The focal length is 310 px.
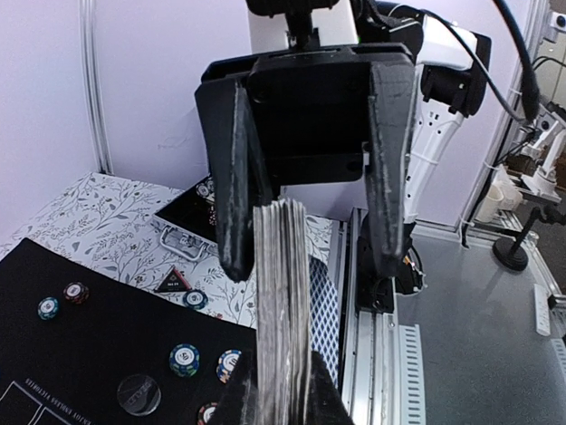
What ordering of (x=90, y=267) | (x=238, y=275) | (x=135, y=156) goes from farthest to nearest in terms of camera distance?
(x=135, y=156), (x=90, y=267), (x=238, y=275)

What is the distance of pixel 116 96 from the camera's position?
2.326ft

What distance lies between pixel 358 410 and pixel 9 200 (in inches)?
31.41

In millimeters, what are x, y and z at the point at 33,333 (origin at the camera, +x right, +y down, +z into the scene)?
(-404, 198, 362)

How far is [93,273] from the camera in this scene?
49.1cm

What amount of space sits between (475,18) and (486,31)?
0.114 feet

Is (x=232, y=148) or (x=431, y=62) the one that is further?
(x=431, y=62)

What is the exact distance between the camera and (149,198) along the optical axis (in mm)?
703

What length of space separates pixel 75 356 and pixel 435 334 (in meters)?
0.58

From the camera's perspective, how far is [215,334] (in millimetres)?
434

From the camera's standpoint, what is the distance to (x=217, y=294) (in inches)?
19.76

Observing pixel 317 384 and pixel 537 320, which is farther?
pixel 537 320

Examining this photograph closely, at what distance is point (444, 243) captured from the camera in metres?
0.67

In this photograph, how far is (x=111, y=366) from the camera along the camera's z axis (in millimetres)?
358

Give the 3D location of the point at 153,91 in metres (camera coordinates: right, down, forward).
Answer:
(-0.323, -0.302, 0.683)

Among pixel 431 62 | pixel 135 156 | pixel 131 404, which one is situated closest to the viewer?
pixel 431 62

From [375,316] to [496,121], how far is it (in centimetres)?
49.3

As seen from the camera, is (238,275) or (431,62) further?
(431,62)

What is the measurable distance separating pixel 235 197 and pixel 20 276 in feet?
2.03

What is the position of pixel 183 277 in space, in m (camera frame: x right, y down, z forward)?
(-0.174, 0.115, 0.515)

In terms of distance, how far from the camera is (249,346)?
0.42m

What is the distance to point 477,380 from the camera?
382 mm
